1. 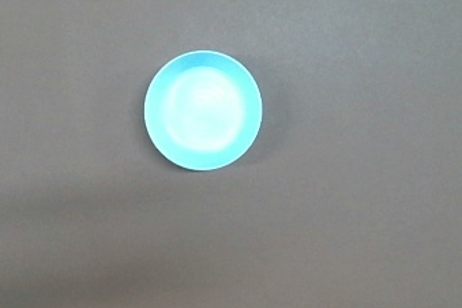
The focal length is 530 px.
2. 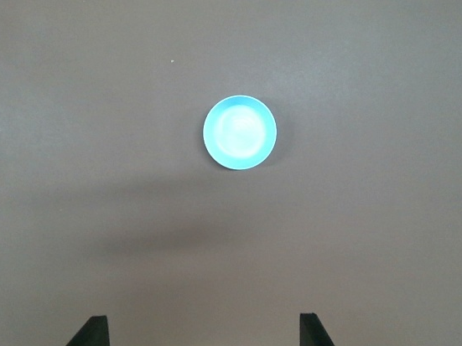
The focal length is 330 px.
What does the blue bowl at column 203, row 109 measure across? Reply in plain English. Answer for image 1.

The true width of the blue bowl at column 203, row 109 is 12.5cm.

